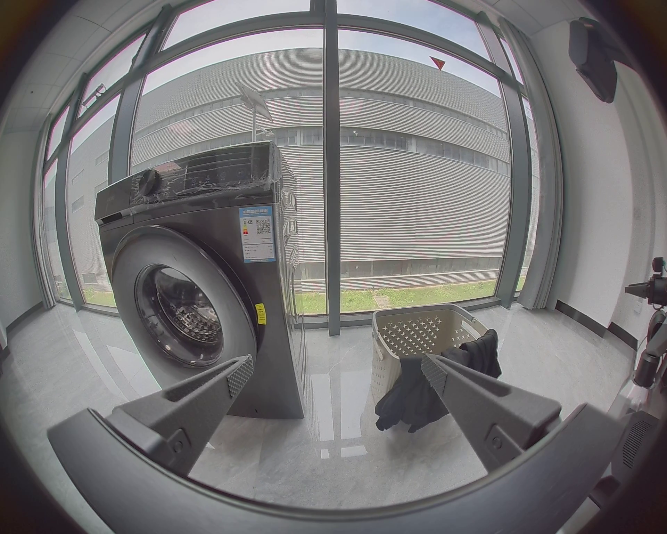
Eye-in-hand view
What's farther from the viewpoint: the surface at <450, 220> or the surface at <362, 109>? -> surface at <450, 220>
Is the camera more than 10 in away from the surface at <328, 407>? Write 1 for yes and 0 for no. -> 1
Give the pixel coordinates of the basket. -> <417, 326>
